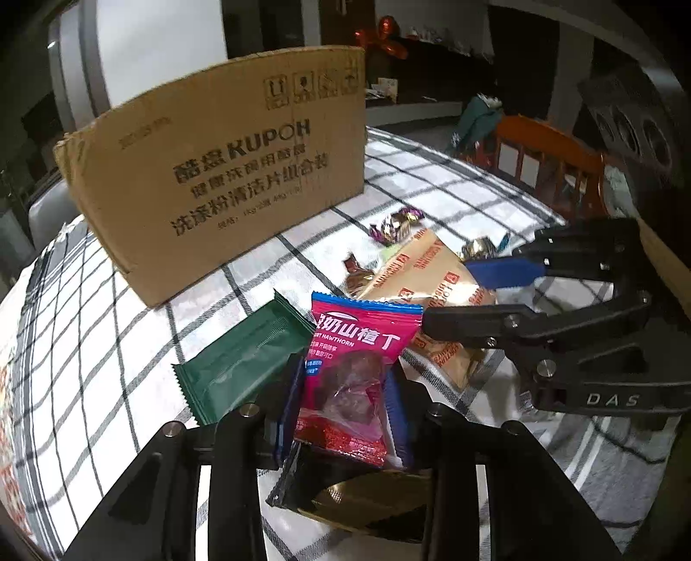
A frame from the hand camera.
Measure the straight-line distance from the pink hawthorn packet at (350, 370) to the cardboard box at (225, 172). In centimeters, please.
roughly 14.6 cm
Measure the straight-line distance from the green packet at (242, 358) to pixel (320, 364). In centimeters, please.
roughly 5.8 cm
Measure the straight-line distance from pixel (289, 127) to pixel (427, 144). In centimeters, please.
roughly 255.5 cm
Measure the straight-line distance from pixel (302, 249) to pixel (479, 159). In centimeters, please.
roughly 43.5 cm
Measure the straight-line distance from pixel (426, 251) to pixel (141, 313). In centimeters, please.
roughly 22.4 cm
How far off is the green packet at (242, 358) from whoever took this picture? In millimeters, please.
141 mm, roughly.
